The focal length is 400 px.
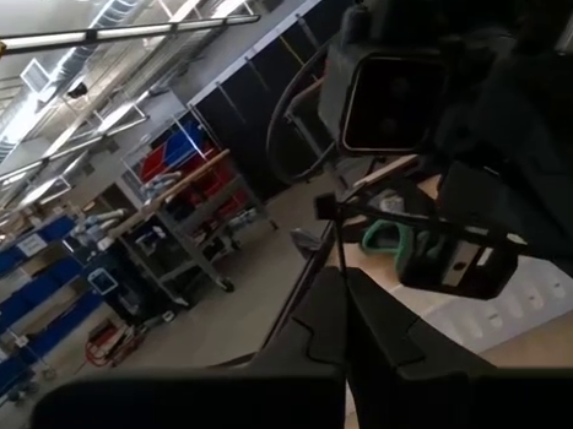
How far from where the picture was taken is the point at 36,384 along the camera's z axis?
3.76m

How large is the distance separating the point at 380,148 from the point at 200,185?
395.9 cm

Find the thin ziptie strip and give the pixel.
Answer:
[344,261]

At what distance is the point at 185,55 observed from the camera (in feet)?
15.64

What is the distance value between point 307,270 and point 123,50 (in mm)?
4772

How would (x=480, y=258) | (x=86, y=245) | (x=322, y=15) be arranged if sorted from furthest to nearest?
(x=322, y=15) → (x=86, y=245) → (x=480, y=258)

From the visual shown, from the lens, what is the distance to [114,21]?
12.453 ft

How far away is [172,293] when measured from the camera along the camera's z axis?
11.706ft

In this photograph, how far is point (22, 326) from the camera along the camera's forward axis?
12.976ft

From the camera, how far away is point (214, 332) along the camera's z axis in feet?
9.01

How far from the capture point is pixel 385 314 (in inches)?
2.94

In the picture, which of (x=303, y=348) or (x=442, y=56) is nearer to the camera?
(x=303, y=348)

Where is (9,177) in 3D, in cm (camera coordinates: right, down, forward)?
(-315.3, -42.6, 471.8)

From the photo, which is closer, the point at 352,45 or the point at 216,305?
the point at 352,45

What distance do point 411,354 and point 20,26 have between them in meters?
4.22

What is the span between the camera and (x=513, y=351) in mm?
246

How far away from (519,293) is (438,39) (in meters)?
0.17

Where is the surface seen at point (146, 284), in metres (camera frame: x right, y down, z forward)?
(-1.239, 0.630, 3.621)
